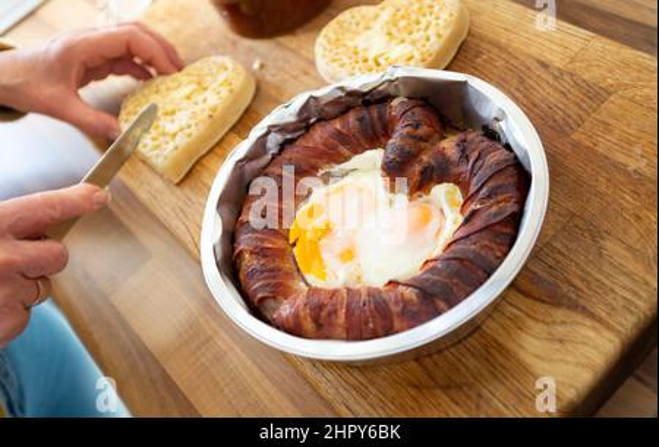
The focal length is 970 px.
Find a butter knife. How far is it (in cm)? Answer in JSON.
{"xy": [112, 161], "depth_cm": 66.7}
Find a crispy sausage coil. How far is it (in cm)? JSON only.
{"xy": [422, 173], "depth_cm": 57.2}
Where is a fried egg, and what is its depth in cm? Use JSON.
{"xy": [371, 227], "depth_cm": 57.3}
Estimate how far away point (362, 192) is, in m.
0.589
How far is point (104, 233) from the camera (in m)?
0.706
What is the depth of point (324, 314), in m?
0.536
